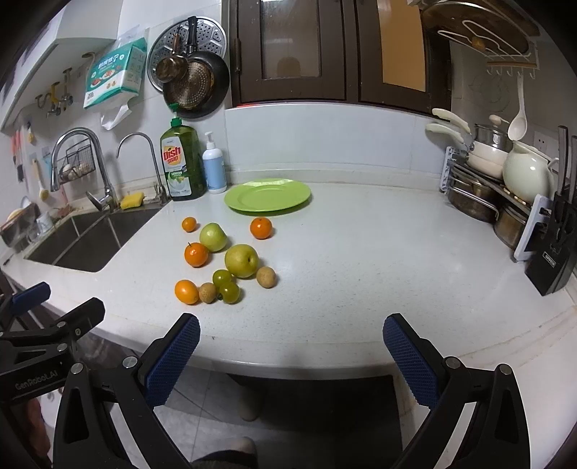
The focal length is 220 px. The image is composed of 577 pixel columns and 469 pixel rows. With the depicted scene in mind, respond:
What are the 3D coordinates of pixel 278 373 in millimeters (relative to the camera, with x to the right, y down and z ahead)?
(-15, 139, 218)

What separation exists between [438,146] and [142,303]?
0.887 meters

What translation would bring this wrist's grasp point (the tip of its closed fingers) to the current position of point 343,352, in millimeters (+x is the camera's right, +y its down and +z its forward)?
(56, 79, 95)

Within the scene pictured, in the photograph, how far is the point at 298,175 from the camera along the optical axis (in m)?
0.667

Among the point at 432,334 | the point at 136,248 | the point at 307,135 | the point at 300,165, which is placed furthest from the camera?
the point at 300,165

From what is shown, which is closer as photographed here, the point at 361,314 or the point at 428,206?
the point at 361,314

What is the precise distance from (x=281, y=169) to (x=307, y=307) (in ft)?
1.649

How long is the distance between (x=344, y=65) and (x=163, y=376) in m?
0.802

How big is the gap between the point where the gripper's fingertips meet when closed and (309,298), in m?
0.169

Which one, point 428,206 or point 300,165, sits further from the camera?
point 300,165

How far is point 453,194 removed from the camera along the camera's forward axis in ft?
1.744

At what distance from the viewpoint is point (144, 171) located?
0.682 meters

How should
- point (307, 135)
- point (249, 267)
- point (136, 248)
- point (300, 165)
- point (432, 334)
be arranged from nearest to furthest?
point (432, 334) → point (249, 267) → point (136, 248) → point (307, 135) → point (300, 165)

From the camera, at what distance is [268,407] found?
2.590 ft

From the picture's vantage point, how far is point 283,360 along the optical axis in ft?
0.721

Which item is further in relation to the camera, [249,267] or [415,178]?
[415,178]

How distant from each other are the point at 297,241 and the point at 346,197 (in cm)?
25.2

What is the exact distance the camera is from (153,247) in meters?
0.408

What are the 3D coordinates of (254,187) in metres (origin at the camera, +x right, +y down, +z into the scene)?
(-0.107, -0.176, 0.623)

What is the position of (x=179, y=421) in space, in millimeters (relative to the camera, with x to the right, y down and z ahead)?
(-526, 814, 706)

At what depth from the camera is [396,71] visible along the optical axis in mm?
502

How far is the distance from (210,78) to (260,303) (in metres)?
0.612

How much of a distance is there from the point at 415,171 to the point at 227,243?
63.4 centimetres

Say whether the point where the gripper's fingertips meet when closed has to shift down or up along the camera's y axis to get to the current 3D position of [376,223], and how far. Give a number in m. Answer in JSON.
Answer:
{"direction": "up", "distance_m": 0.090}

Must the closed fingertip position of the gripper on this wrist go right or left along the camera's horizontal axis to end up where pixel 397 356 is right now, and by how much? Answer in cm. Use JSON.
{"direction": "right", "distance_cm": 4.9}

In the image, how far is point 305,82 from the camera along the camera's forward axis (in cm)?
56.0

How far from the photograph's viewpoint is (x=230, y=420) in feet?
2.407
